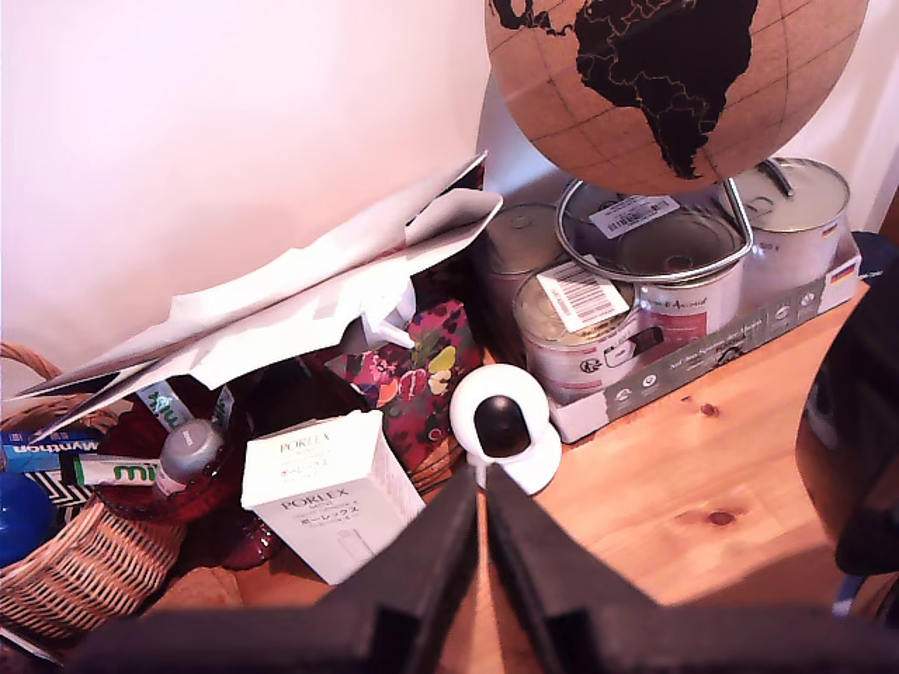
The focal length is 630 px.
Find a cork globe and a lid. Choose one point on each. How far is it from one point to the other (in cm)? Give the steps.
Cork globe: pixel (648, 97), depth ≈ 36.9 cm
Lid: pixel (516, 245), depth ≈ 60.5 cm
Gap across the image ≈ 7.4 cm
Depth gap = 60.5 − 36.9 = 23.6 cm
Straight-line distance = √(gap across the image² + depth gap²) = √(7.4² + 23.6²) = 24.7 cm
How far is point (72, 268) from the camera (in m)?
0.574
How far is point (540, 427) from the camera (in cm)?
51.8
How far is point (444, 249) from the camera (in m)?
0.482
